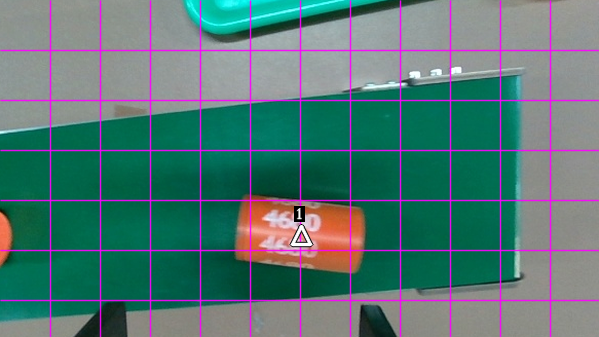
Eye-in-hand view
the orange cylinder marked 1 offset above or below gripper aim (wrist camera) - Up 1.0 cm
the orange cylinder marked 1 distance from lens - 24.8 cm
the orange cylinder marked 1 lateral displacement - Right 3.0 cm
